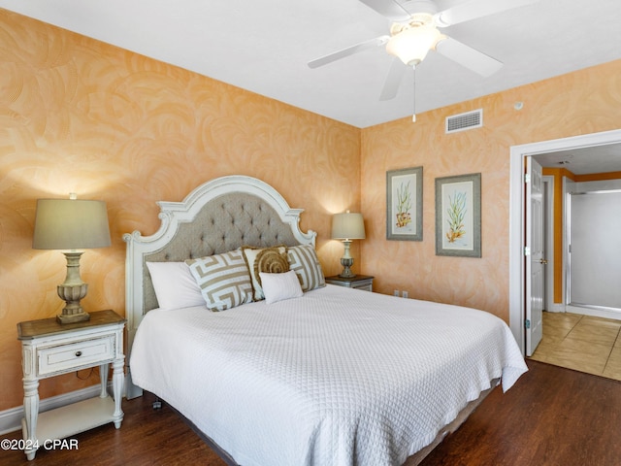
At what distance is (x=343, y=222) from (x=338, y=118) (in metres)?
1.30

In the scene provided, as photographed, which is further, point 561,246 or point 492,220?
point 561,246

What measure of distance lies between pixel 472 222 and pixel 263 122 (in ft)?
7.83

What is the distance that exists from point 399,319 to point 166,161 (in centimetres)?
216

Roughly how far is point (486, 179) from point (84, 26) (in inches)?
141

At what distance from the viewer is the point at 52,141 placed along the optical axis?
226cm

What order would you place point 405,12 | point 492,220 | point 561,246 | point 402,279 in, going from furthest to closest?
point 561,246, point 402,279, point 492,220, point 405,12

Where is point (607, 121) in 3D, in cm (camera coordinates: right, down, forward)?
(240, -90, 276)

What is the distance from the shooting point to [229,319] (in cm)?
216

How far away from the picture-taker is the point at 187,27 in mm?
2258

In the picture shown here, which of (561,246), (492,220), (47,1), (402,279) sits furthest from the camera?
(561,246)

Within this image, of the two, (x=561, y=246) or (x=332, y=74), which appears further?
(x=561, y=246)

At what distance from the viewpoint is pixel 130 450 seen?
1932 millimetres

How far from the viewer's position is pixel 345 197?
4.39 meters

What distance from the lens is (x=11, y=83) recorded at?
2113mm

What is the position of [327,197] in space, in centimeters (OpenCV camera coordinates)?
(21, -43, 415)

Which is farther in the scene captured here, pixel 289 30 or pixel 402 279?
pixel 402 279

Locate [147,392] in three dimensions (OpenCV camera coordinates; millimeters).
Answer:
(-1241, 1218, 2604)

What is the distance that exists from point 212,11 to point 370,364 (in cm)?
218

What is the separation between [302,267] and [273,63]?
1723 mm

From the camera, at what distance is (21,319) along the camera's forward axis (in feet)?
7.10

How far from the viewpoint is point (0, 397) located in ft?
6.85

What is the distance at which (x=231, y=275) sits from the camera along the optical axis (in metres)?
2.57
